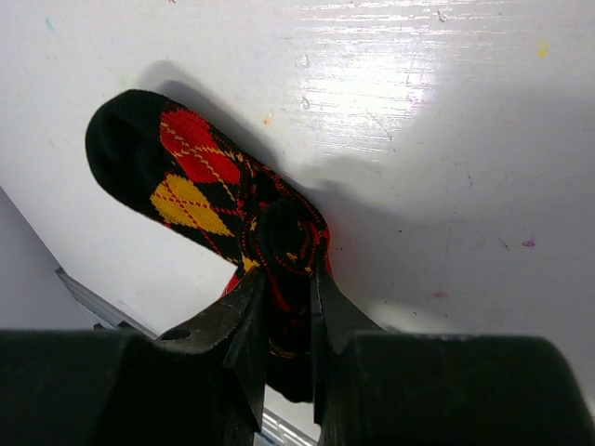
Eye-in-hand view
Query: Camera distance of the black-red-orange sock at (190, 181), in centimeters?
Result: The camera is 16.5 centimeters from the black-red-orange sock at (190, 181).
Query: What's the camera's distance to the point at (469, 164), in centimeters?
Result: I'd say 10.3 centimeters.
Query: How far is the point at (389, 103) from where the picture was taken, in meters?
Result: The depth is 0.106 meters.
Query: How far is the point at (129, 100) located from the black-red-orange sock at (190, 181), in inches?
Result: Estimated: 1.6 inches.
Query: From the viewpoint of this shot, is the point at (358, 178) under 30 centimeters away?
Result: Yes.
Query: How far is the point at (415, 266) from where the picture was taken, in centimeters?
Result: Maybe 13.7 centimeters.
